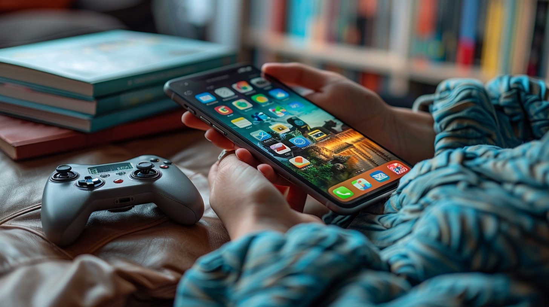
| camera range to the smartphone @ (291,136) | 43.5 centimeters |
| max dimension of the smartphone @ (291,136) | 14.5 centimeters |
